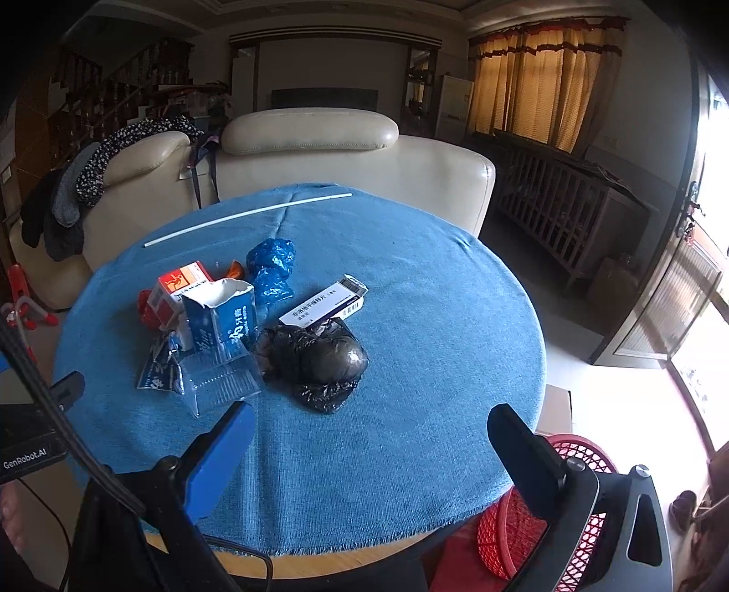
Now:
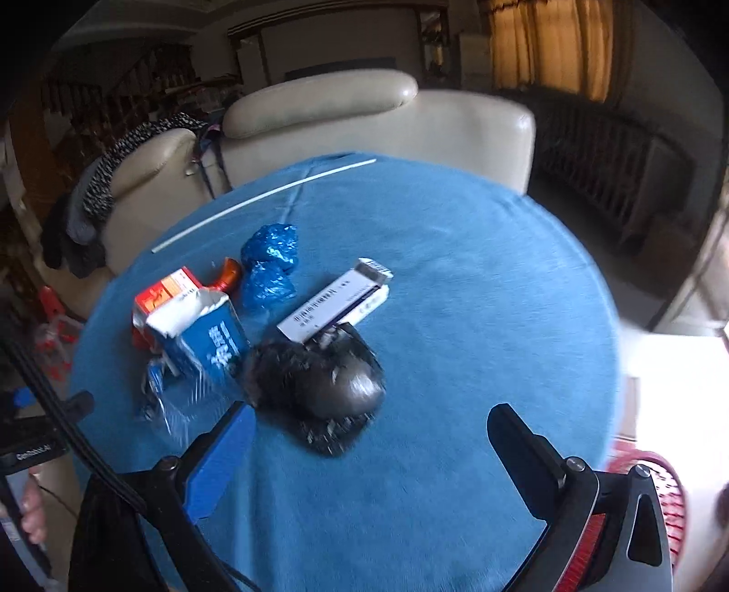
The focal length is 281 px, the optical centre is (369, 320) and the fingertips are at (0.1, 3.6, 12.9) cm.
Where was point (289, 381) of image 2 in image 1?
[299, 353]
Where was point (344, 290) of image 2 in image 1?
[331, 297]
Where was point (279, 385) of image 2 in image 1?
[289, 357]
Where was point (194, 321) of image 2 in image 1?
[227, 300]
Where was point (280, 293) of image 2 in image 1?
[281, 294]
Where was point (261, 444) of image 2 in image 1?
[268, 406]
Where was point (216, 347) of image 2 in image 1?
[235, 325]
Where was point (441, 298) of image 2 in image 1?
[404, 310]
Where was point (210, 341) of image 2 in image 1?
[233, 319]
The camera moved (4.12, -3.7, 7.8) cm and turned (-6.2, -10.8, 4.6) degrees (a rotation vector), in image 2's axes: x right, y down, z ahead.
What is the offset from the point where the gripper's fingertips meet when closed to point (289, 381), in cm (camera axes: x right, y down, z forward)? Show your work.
In image 1: (299, 353)
Lens distortion: small
Corrected for the turn = (299, 353) rotated by (6.2, 10.8, -4.6) degrees = (355, 325)
Disparity in x = 355 - 289 = 66 px
Pixels from centre = 355 - 369 = -14 px
Depth = (focal length × move right - pixels from centre × move ahead) / disparity = (281 × 4.12 - (-14) × 7.8) / 66 = (1157.72 - (-109.2)) / 66 = 1266.92 / 66 = 19.2 cm
Right of the camera ≈ -5.7 cm
Down from the camera ≈ 4.4 cm
From the fingertips = (right, down, depth) - fingertips = (-5.7, 4.4, 19.2) - (0.1, 3.6, 12.9) = (-5.8, 0.8, 6.3) cm
Between the fingers? no
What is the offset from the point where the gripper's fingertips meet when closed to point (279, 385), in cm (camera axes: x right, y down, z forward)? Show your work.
In image 1: (289, 357)
Lens distortion: small
Corrected for the turn = (289, 357) rotated by (6.2, 10.8, -4.6) degrees = (346, 330)
Disparity in x = 346 - 279 = 67 px
Pixels from centre = 346 - 369 = -23 px
Depth = (focal length × move right - pixels from centre × move ahead) / disparity = (281 × 4.12 - (-23) × 7.8) / 67 = (1157.72 - (-179.4)) / 67 = 1337.12 / 67 = 20.0 cm
Right of the camera ≈ -6.8 cm
Down from the camera ≈ 5.0 cm
From the fingertips = (right, down, depth) - fingertips = (-6.8, 5.0, 20.0) - (0.1, 3.6, 12.9) = (-6.9, 1.4, 7.1) cm
Between the fingers? no
